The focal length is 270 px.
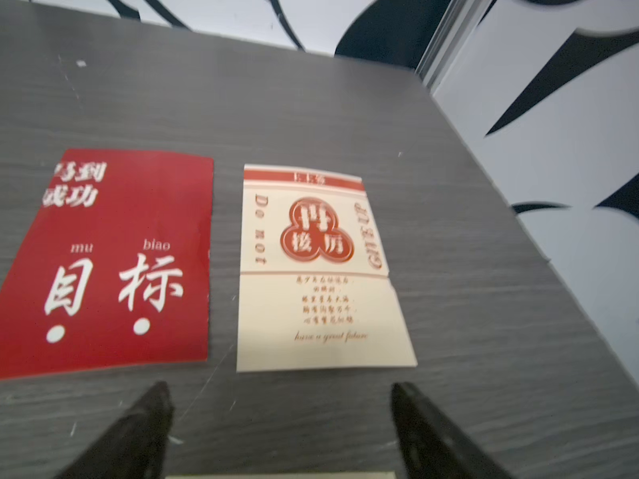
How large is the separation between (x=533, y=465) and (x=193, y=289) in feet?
0.641

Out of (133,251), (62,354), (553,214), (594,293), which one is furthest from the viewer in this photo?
(553,214)

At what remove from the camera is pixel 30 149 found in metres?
0.158

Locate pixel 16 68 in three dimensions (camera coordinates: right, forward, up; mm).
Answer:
(-253, 196, 134)

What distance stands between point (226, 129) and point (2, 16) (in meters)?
0.259

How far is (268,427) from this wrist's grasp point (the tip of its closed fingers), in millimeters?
39

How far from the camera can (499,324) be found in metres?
0.197

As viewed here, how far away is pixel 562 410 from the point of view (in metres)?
0.174

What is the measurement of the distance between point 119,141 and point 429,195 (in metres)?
0.261

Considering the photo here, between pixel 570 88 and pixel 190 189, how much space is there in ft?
1.311

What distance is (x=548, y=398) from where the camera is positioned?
17.6 centimetres

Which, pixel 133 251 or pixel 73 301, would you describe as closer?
pixel 73 301

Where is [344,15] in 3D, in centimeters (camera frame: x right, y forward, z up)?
(3.0, 36.7, 27.9)

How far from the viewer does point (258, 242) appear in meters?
0.171

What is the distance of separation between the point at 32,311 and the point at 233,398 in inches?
4.05

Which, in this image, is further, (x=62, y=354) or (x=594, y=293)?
(x=594, y=293)

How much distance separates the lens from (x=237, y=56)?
312mm

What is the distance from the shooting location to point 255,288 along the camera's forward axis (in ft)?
0.502

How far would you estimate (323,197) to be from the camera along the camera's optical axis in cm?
21.3

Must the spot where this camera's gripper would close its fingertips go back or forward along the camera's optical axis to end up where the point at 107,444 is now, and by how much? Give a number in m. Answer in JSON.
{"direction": "back", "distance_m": 0.033}

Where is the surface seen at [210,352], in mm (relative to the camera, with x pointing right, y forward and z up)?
(-55, 128, -52)

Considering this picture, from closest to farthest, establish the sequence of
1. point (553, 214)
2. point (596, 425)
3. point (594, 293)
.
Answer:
point (596, 425)
point (594, 293)
point (553, 214)

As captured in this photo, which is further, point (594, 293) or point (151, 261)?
point (594, 293)

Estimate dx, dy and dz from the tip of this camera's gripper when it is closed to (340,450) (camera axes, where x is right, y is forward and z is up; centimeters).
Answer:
(2.0, 2.9, -3.8)

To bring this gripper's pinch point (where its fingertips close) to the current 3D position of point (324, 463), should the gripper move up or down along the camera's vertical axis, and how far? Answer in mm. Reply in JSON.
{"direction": "down", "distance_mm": 41}

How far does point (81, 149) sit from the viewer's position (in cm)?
17.0

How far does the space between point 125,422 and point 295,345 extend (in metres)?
0.084
